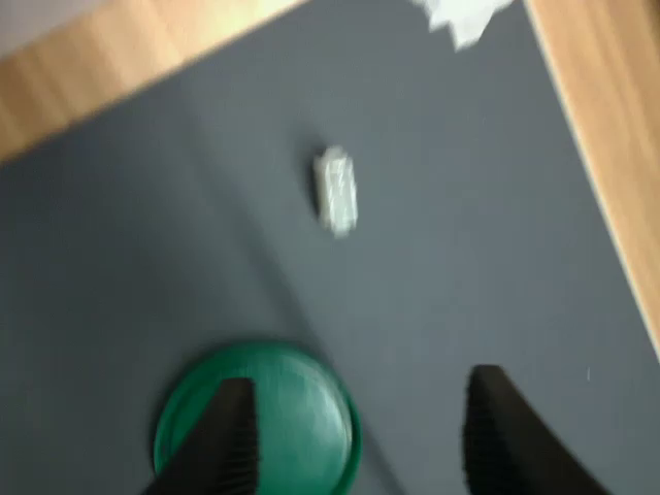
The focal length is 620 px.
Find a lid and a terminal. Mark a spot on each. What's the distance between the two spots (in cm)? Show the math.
Lid: at (298, 414), depth ≈ 26.9 cm
Terminal: at (337, 192), depth ≈ 25.2 cm
Gap across the image ≈ 9.5 cm
Depth gap = 26.9 − 25.2 = 1.7 cm
Total distance = √(gap across the image² + depth gap²) = √(9.5² + 1.7²) = 9.7 cm
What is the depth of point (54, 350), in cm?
24.5
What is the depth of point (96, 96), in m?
0.234
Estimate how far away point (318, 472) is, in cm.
27.6
